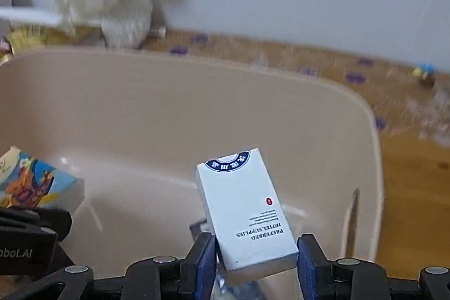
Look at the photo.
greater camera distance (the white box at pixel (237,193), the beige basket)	The beige basket
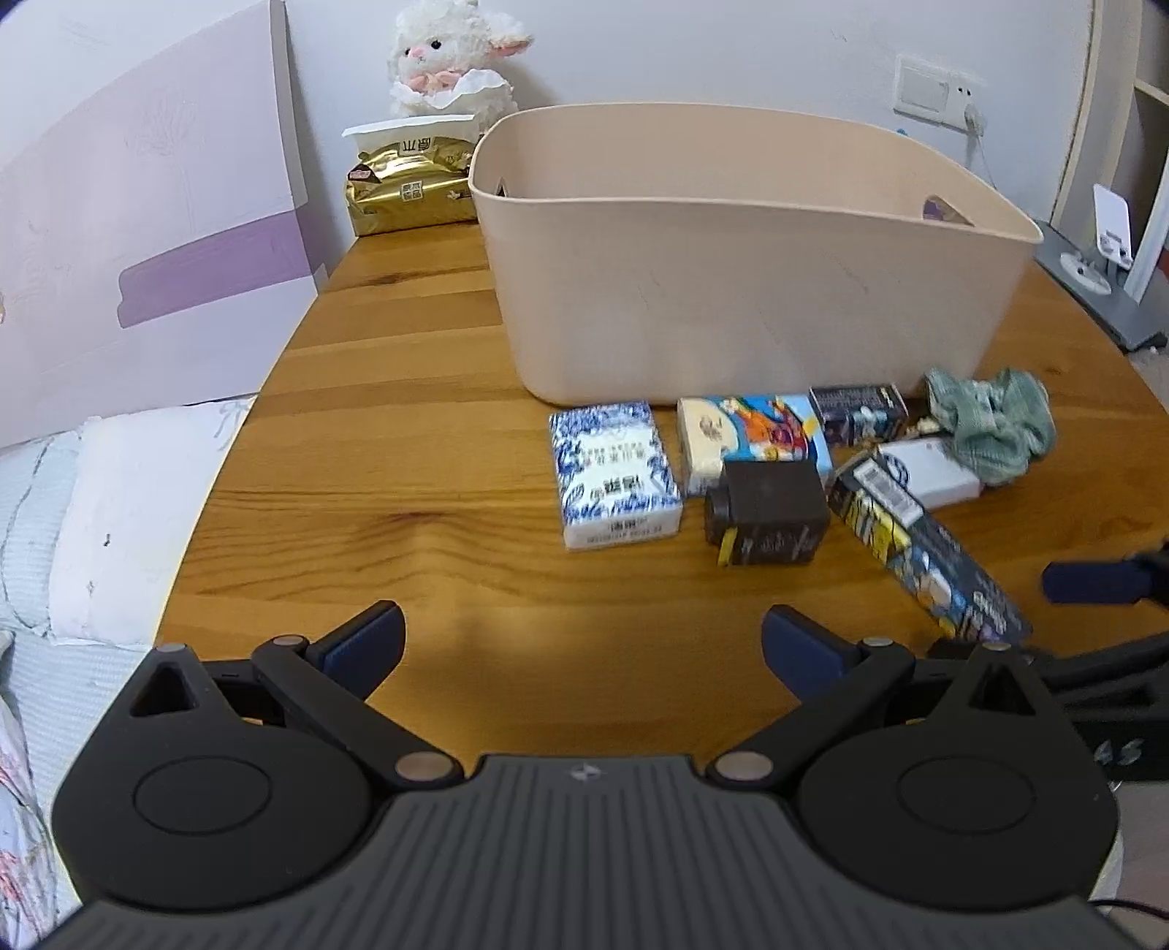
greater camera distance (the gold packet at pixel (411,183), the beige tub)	The gold packet
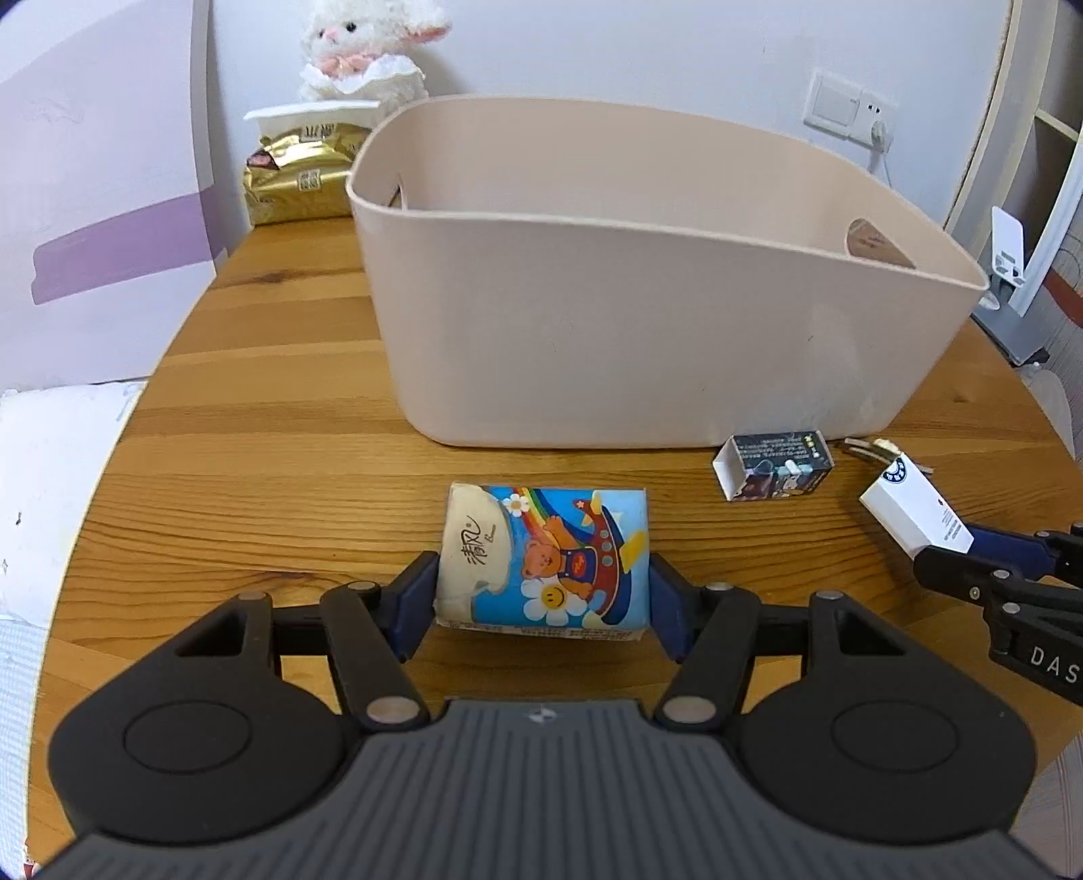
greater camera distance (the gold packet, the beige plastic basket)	The gold packet
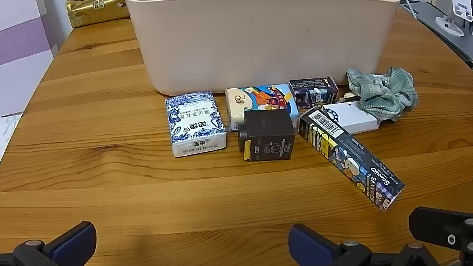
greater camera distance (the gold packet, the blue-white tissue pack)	The gold packet
